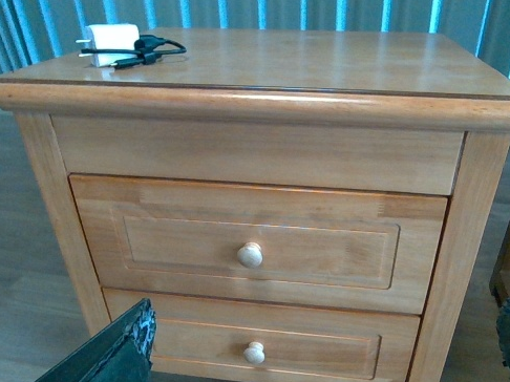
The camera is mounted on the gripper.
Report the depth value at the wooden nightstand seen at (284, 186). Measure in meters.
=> 0.392 m
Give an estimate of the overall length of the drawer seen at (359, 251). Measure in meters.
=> 0.366 m
